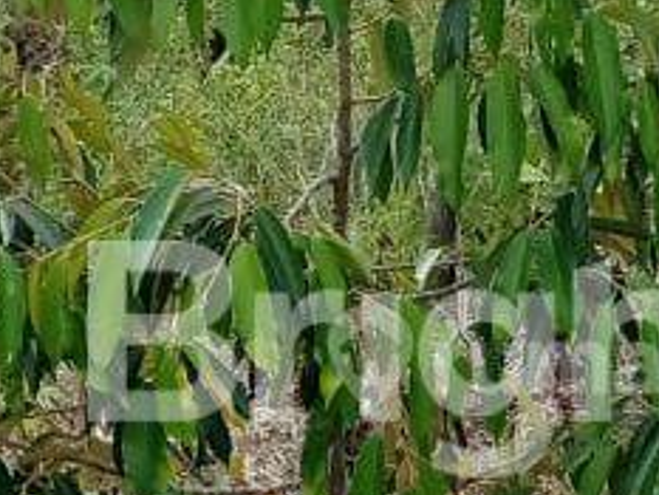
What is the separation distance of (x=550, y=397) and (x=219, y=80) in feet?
5.31

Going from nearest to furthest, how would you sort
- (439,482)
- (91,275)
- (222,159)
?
(91,275), (439,482), (222,159)

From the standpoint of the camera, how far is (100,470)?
206 centimetres

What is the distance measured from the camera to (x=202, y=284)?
1.53 meters

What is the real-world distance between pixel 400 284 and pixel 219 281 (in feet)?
1.74

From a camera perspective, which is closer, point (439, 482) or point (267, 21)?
point (267, 21)

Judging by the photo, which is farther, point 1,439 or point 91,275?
point 1,439

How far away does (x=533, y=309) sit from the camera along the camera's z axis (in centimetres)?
184

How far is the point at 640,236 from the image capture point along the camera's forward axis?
6.35 ft

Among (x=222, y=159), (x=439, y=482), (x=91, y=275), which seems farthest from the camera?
(x=222, y=159)

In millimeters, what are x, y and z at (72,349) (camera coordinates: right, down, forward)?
(-210, 85, 1670)

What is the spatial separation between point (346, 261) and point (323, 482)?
55 centimetres

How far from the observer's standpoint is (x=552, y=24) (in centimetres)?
162

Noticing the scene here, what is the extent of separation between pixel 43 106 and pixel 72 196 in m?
0.23

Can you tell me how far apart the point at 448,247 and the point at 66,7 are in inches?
25.0

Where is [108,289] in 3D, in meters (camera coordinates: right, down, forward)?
(-0.16, 0.03, 1.48)

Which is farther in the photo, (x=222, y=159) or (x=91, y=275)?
(x=222, y=159)

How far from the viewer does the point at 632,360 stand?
2.62m

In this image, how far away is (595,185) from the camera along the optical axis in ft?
5.81

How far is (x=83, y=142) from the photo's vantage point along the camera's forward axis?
2.06 meters

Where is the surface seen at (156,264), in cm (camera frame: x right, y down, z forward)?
(-13, 1, 157)

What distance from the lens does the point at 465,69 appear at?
171cm

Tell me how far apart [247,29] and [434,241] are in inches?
34.8
